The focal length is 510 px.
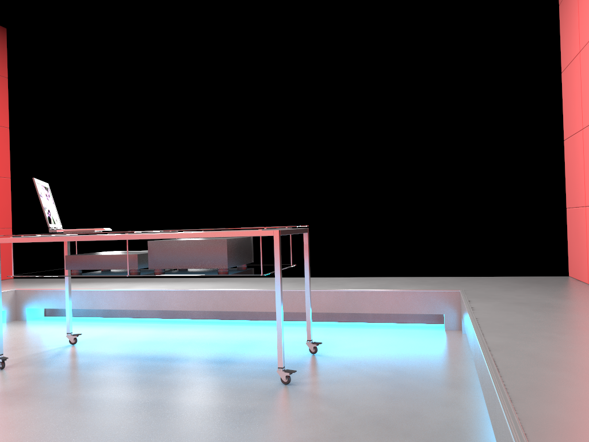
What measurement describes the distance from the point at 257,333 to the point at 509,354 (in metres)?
1.92

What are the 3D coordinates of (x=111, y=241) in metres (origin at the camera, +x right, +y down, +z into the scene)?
(-1.72, 0.19, 4.78)

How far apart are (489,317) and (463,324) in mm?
594

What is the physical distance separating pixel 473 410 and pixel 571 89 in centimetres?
262

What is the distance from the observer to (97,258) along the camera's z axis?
8.69 ft

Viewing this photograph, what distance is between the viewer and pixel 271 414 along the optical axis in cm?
188

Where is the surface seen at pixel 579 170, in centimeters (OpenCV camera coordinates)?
(189, -33, 339)

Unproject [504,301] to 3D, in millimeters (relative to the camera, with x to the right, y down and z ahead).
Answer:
(1117, 429, 2711)

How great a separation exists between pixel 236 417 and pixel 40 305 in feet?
9.24

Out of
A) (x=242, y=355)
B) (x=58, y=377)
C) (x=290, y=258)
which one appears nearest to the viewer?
(x=58, y=377)

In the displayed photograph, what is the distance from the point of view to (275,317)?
3725 mm

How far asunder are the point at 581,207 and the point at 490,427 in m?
2.24

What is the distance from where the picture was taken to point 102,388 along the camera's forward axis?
2252 millimetres

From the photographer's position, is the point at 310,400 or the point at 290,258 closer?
the point at 310,400

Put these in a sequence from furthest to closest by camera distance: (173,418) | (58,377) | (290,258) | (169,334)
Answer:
(290,258), (169,334), (58,377), (173,418)

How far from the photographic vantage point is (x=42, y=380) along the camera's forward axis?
2.40m

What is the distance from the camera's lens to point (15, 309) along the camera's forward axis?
409 centimetres

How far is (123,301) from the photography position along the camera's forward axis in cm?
383

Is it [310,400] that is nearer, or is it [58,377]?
[310,400]

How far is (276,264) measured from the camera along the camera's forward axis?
2229 millimetres

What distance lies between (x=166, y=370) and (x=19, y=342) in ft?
4.44

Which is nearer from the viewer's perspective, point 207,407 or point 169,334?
point 207,407

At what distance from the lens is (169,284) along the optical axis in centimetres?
412
